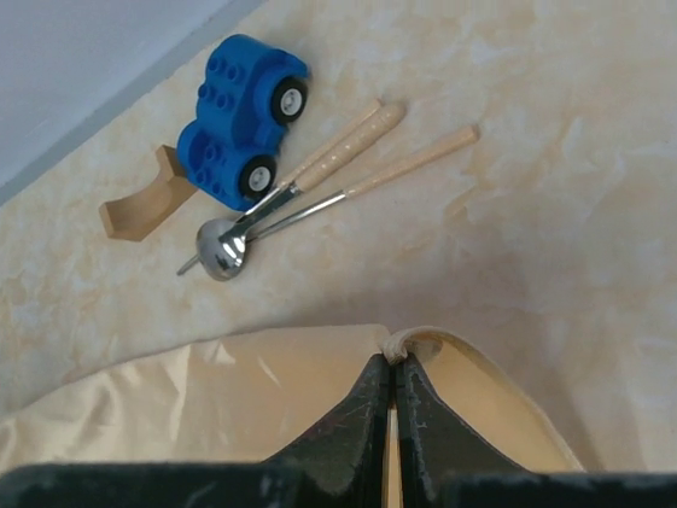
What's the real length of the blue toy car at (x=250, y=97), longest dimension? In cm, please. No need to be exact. Somewhere around 9 centimetres.
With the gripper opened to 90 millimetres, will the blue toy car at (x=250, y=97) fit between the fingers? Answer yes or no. yes
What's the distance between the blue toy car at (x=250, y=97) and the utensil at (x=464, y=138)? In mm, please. The distance is about 122 millimetres.
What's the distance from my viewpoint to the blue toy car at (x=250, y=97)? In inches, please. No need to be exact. Estimated at 11 inches.
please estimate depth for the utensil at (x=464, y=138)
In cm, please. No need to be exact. Approximately 26 centimetres.
